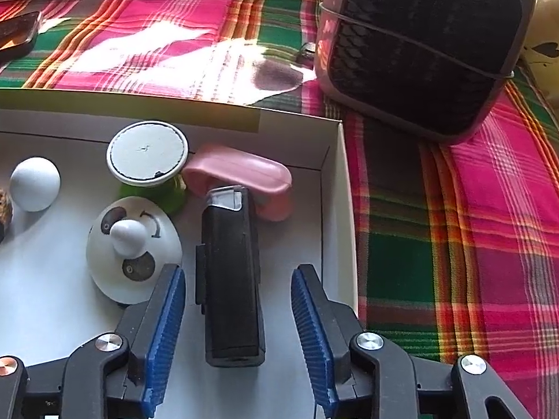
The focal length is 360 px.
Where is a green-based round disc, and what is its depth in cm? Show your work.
Position in the image: (148, 152)
Edge pixels: (108, 165), (182, 168)
Size in pixels = √((182 − 108)² + (168 − 165)²) = 74 px
True size ≈ 3.0 cm
Distance from the camera = focal length × true size / size in pixels = 360 × 3.0 / 74 = 14.6 cm
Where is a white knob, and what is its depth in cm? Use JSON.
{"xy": [36, 183], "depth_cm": 14.3}
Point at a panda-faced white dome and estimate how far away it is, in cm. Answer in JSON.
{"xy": [134, 254], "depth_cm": 12.5}
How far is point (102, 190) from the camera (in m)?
0.166
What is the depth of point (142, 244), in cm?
12.6
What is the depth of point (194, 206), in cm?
16.3
